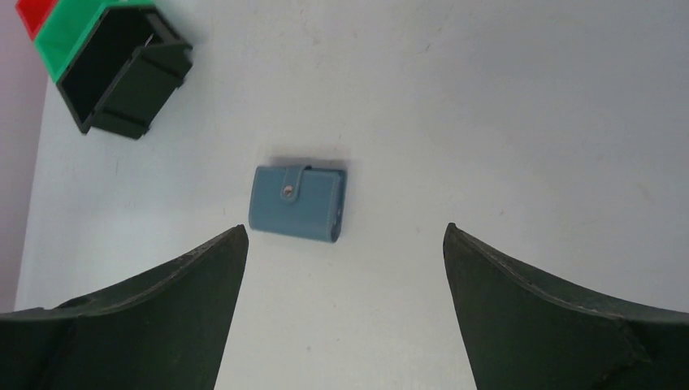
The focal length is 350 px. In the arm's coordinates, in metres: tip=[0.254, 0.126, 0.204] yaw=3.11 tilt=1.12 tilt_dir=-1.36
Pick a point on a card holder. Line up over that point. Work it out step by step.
Card holder: pixel (297, 192)
Where the gripper would land: (438, 246)
Offset right in the picture ≈ -0.135 m
Offset up in the picture ≈ 0.055 m
Picture right, in the arm's axes = (cos(yaw), sin(yaw)) = (cos(3.11), sin(3.11)) = (-1.000, 0.032)
Picture up, in the arm's axes = (-sin(yaw), cos(yaw)) = (-0.032, -1.000)
Move = offset right · picture right + offset up · picture up = -0.135 · (-1.000, 0.032) + 0.055 · (-0.032, -1.000) = (0.133, -0.059) m
Target = tip + move = (0.254, 0.126) + (0.133, -0.059) = (0.387, 0.067) m
Length of the move = √(0.133² + (-0.059)²) = 0.145 m
Lined up before moving (within 0.02 m)? 0.145 ≥ 0.02, so no
